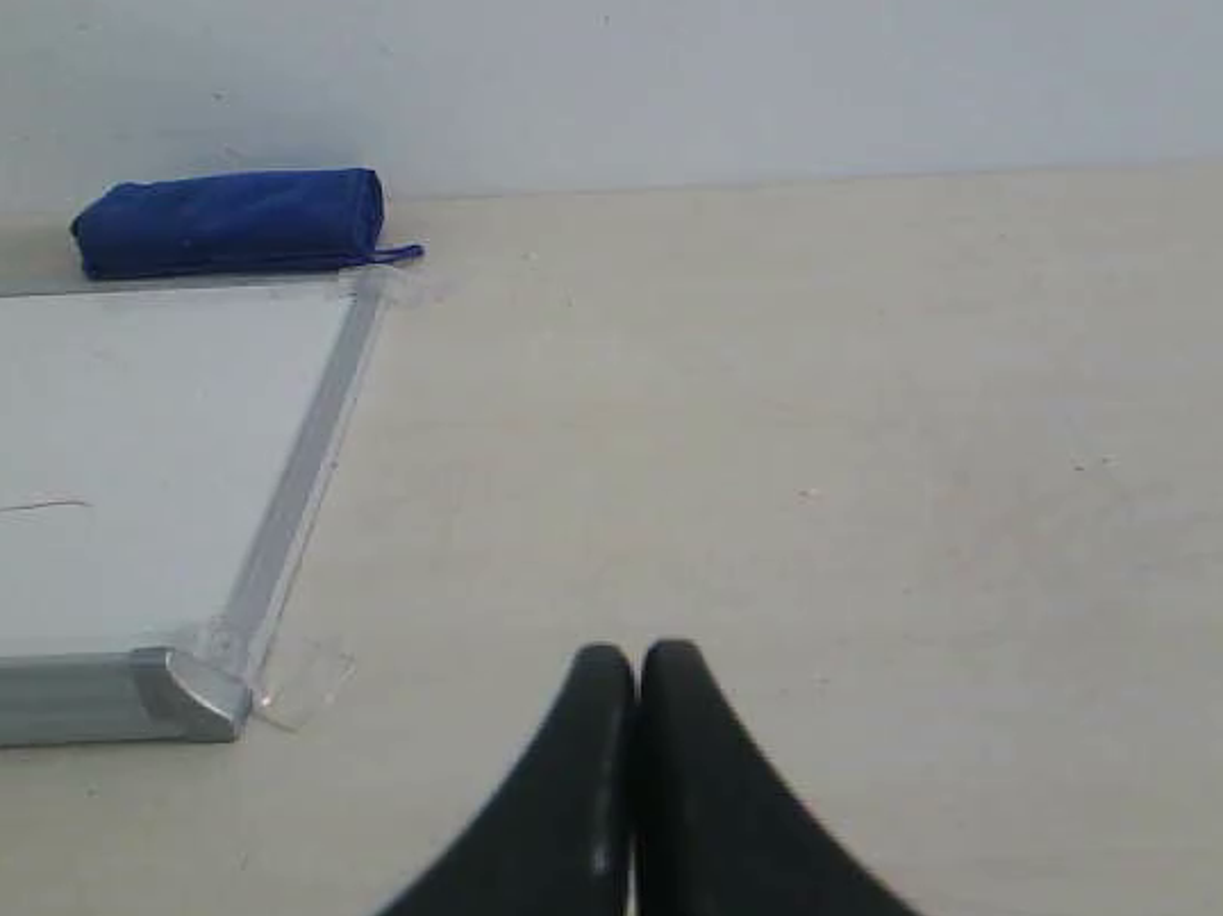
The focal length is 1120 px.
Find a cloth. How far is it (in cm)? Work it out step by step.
Pixel: (230, 223)
Opposite edges: (71, 230), (382, 219)
Apparent size = sqrt((382 - 71)**2 + (230 - 219)**2) = 311 px
True size ~ 15.5 cm
Distance = focal length * true size / apparent size = 1120 * 15.5 / 311 = 55.8 cm
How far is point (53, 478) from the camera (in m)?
0.451
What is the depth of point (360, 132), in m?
0.645
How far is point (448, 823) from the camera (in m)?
0.312
